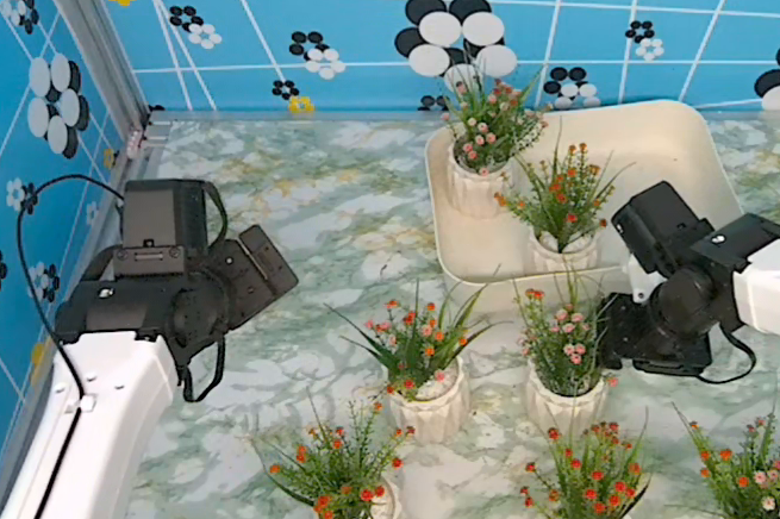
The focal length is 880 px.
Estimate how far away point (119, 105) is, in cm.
122.0
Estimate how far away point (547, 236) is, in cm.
101.7
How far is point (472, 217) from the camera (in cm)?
110.2
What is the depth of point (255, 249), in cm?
76.9
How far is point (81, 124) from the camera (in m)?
1.146
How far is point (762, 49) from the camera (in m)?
1.190
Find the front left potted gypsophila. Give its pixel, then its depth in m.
(350, 475), 0.787 m
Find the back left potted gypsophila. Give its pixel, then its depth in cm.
(490, 124), 102.1 cm
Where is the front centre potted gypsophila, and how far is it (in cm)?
(584, 492), 73.7 cm
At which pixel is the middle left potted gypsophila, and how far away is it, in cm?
(420, 346), 85.1 cm
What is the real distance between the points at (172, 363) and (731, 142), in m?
0.850
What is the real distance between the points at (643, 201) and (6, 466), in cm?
76.1
